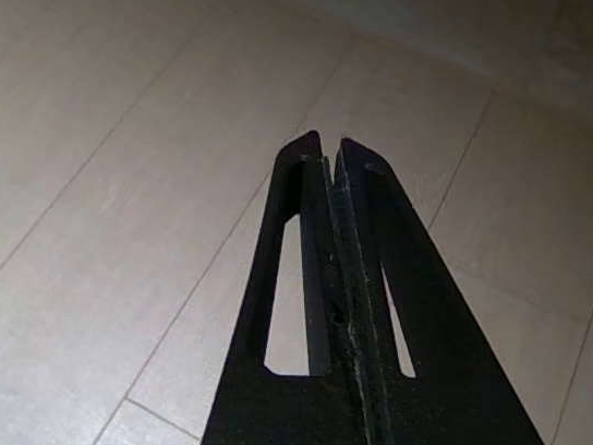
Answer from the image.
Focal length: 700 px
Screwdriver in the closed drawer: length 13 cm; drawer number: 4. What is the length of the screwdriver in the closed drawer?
13 cm
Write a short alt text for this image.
A closed black gripper pointing out over a light wood-look floor.
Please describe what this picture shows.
The picture shows two black gripper fingers with cut-out slots, held together over pale floorboards with thin dark seams, with the light fading towards the top right.
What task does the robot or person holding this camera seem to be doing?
No clear task is going on, as the gripper is just closed above an empty stretch of floor.
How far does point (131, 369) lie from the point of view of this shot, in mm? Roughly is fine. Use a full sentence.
Point (131, 369) lies at roughly 724 mm from the camera.
